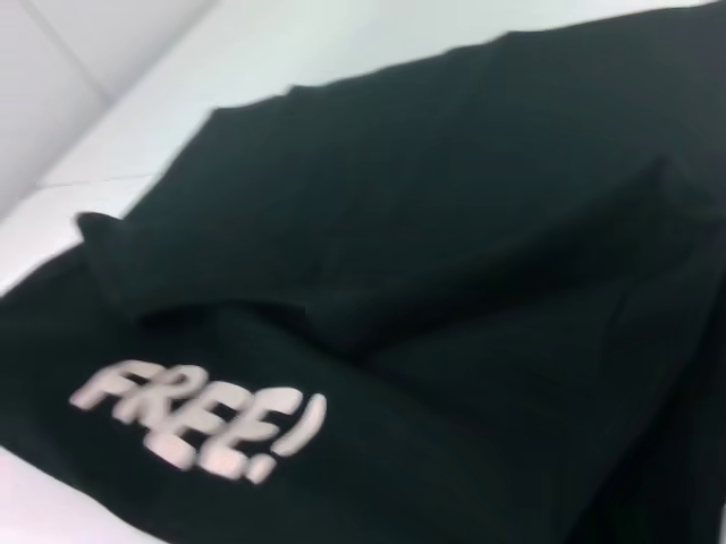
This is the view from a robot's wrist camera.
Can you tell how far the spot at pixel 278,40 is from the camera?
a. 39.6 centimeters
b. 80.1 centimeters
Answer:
b
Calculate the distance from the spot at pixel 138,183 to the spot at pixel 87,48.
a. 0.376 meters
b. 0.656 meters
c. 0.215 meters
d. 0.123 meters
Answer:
a
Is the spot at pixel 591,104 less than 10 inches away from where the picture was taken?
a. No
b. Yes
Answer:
a
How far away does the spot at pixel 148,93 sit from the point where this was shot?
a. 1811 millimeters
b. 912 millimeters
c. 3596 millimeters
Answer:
b
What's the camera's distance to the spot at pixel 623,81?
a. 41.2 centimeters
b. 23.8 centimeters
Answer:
a
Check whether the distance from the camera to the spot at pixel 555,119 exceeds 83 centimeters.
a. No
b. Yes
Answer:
a
